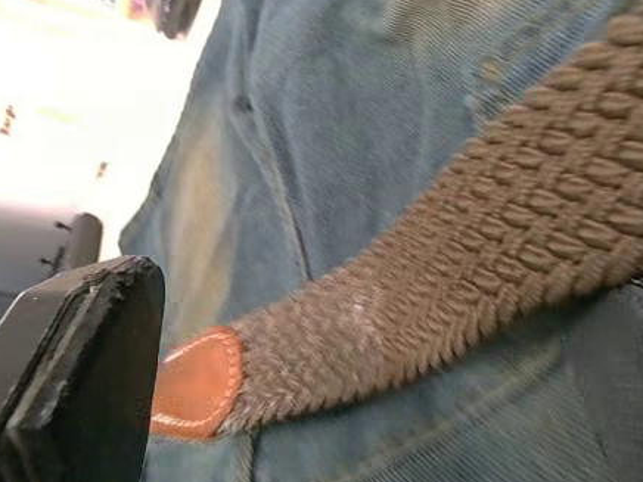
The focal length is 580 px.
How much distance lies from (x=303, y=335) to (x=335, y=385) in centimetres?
1.6

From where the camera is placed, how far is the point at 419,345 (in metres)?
0.11

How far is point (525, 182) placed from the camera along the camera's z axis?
0.09 metres

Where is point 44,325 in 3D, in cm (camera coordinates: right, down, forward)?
(-3.3, 1.0, 6.8)

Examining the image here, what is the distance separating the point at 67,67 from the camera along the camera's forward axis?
691mm

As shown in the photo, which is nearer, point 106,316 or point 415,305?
point 106,316

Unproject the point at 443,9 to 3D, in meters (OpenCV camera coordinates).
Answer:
(0.029, -0.055, 0.138)

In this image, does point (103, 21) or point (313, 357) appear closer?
point (313, 357)

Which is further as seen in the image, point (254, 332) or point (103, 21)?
point (103, 21)

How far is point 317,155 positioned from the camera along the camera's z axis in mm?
173

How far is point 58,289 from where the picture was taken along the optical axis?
0.08m

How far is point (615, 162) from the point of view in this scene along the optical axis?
0.252 feet

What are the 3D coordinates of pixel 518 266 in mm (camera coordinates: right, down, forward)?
(30, 4, 88)

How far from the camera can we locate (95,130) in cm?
77.0

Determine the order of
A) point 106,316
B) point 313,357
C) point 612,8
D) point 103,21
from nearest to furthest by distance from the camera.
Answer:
1. point 106,316
2. point 612,8
3. point 313,357
4. point 103,21

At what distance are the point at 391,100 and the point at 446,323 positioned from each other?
7.2 cm

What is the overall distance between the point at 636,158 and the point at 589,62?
1.6 cm

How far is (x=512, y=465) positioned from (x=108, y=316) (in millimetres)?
74

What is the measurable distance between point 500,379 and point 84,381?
71 mm

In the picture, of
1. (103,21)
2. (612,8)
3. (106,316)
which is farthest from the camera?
(103,21)

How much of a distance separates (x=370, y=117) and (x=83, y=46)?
0.61 metres

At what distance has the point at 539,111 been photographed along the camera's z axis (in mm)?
87

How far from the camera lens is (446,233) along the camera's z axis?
102mm
